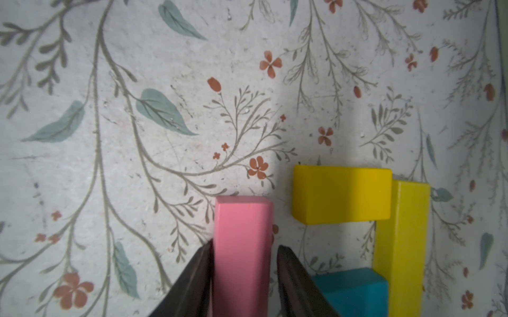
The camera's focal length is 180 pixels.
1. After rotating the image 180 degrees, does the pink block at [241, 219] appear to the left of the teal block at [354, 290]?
no
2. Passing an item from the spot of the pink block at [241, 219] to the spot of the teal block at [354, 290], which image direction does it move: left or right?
right
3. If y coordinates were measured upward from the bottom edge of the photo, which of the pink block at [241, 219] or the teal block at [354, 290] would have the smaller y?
the teal block
